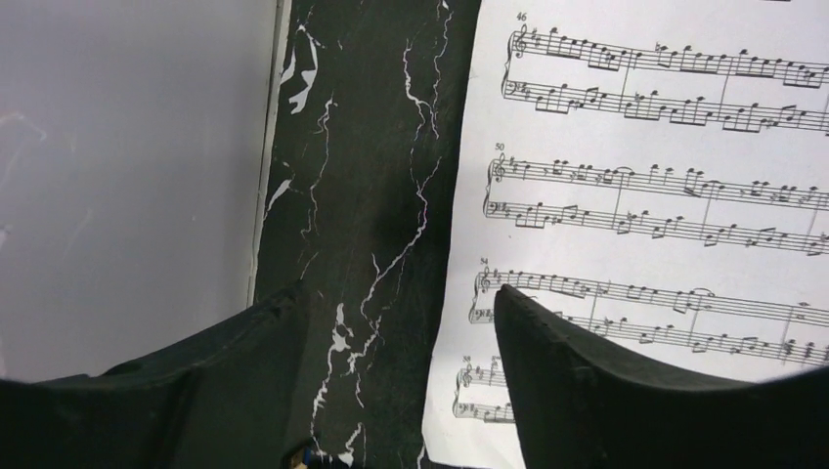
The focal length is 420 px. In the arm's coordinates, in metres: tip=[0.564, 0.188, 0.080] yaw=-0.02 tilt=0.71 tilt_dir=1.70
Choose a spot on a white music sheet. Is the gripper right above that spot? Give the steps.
White music sheet: pixel (665, 186)
Where the gripper would land: (416, 252)
Offset right in the picture ≈ 0.112 m
Offset up in the picture ≈ 0.034 m
Picture right, in the arm's axes = (cos(yaw), sin(yaw)) = (cos(-0.02), sin(-0.02)) = (1.000, -0.020)
Picture up, in the arm's axes = (-sin(yaw), cos(yaw)) = (0.020, 1.000)
Move = offset right × picture right + offset up × picture up = 0.112 × (1.000, -0.020) + 0.034 × (0.020, 1.000) = (0.113, 0.032) m
New position = tip + move = (0.564, 0.188) + (0.113, 0.032) = (0.677, 0.220) m
Length of the move = √(0.113² + 0.032²) = 0.117 m
Lined up (within 0.02 m)? 0.117 ≥ 0.02, so no
